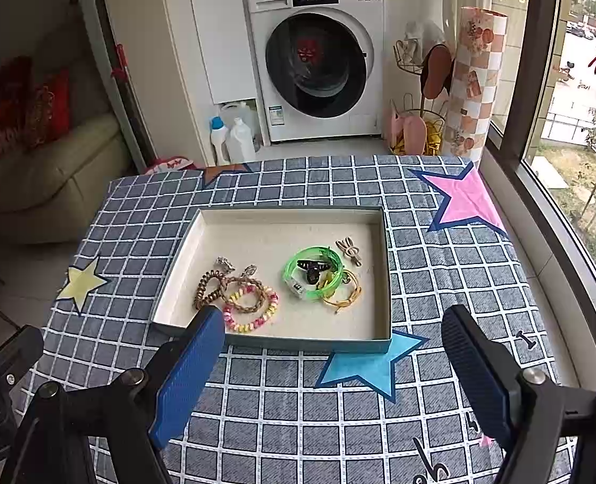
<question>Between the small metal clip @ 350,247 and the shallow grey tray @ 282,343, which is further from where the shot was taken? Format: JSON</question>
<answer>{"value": "small metal clip"}</answer>
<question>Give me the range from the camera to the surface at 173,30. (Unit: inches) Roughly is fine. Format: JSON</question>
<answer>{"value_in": 40}</answer>
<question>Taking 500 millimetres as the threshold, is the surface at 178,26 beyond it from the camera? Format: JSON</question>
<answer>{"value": true}</answer>
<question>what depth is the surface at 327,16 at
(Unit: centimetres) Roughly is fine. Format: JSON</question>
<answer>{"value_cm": 105}</answer>
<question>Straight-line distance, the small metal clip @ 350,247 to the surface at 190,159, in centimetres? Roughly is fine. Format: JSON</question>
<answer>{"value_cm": 118}</answer>
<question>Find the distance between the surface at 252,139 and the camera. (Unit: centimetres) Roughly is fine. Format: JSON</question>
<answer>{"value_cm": 164}</answer>
